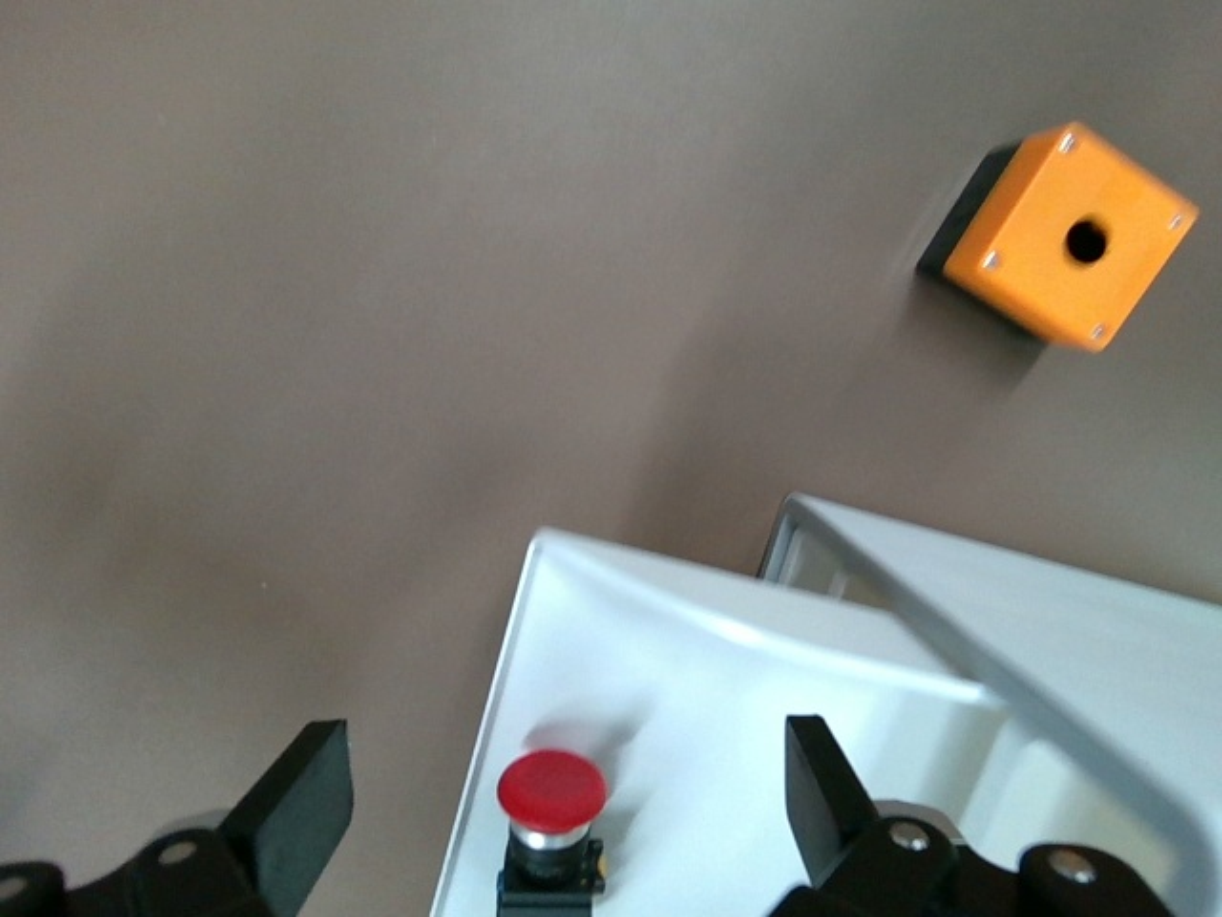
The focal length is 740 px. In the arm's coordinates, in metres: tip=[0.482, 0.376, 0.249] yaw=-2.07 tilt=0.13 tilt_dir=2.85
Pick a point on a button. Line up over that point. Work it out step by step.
Button: pixel (550, 809)
Where the gripper would land: (573, 570)
Offset right in the picture ≈ -0.010 m
Offset up in the picture ≈ -0.080 m
Picture right, in the arm's axes = (cos(yaw), sin(yaw)) = (cos(-2.07), sin(-2.07)) = (-0.479, -0.878)
Picture up, in the arm's axes = (-sin(yaw), cos(yaw)) = (0.878, -0.479)
Move = offset right × picture right + offset up × picture up = -0.010 × (-0.479, -0.878) + (-0.080) × (0.878, -0.479) = (-0.065, 0.047) m
Goal = tip + move = (0.482, 0.376) + (-0.065, 0.047) = (0.417, 0.423) m
Length of the move = √((-0.065)² + 0.047²) = 0.080 m
Already lined up (within 0.02 m)? 0.080 ≥ 0.02, so no
